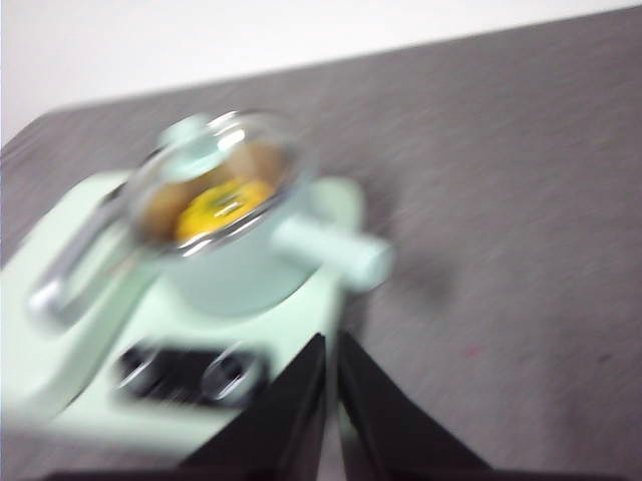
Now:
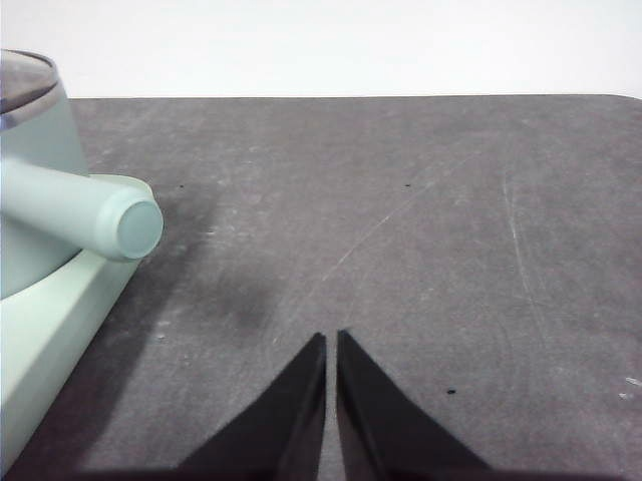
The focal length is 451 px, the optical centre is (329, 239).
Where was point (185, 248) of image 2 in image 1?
[380, 229]
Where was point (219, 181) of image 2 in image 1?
[398, 156]
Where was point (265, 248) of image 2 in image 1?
[443, 225]
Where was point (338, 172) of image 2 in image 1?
[504, 135]
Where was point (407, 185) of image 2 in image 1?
[575, 145]
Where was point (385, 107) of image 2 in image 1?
[553, 37]
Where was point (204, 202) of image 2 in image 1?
[387, 181]
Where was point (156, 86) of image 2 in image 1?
[326, 52]
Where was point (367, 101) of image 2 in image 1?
[532, 31]
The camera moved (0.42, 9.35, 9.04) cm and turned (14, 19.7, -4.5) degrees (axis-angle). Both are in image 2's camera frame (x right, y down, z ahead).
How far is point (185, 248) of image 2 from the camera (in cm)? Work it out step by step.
Same point in image 1: (380, 229)
Lens distortion: small
With the camera's turn undone = (380, 229) rotated by (-14, -19.7, 4.5) degrees = (218, 341)
Disparity in y = 341 - 248 = 93 px
Pixels from centre = 341 - 239 = 102 px
Depth = (focal length * move down - pixels from centre * move ahead) / disparity = (451 * 9.35 - 102 * 9.04) / 93 = (4216.85 - 922.08) / 93 = 3294.77 / 93 = 35.4 cm
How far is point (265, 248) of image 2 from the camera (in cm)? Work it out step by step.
Same point in image 1: (443, 225)
Lens distortion: small
With the camera's turn undone = (443, 225) rotated by (-14, -19.7, 4.5) degrees = (282, 339)
Disparity in y = 339 - 248 = 91 px
Pixels from centre = 339 - 239 = 100 px
Depth = (focal length * move down - pixels from centre * move ahead) / disparity = (451 * 9.35 - 100 * 9.04) / 91 = (4216.85 - 904) / 91 = 3312.85 / 91 = 36.4 cm
